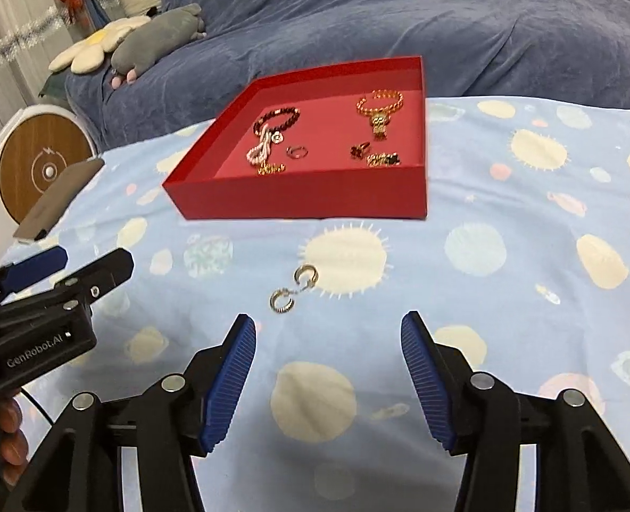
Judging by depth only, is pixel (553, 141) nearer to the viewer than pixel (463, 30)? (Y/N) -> Y
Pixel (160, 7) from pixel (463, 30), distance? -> That's roughly 1546 mm.
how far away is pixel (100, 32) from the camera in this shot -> About 959 mm.
